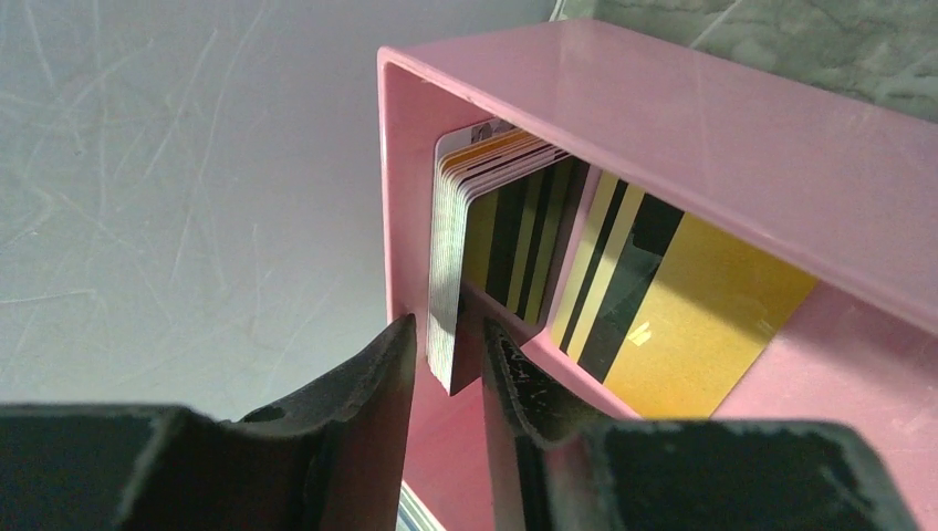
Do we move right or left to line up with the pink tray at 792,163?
right
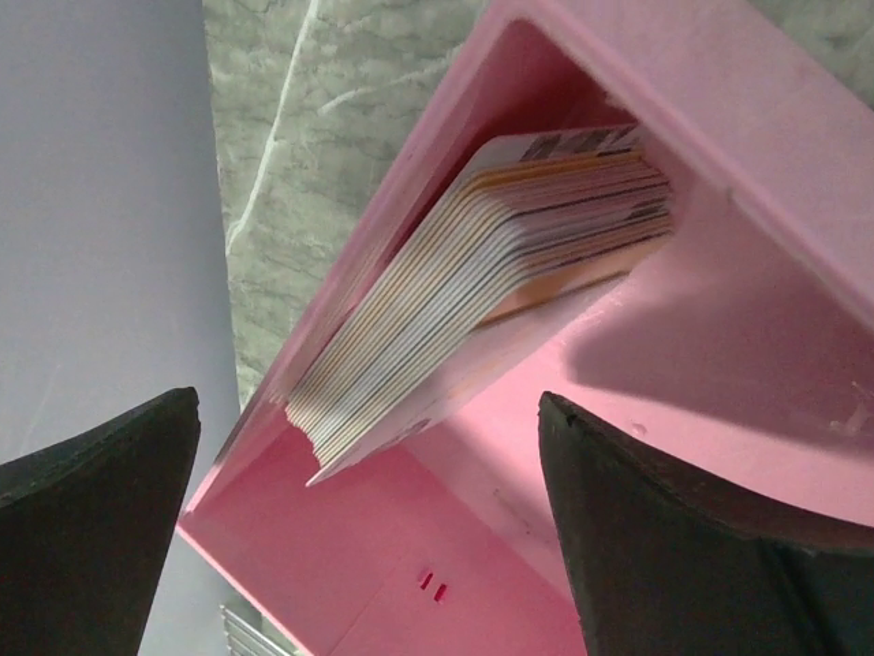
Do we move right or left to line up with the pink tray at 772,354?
right
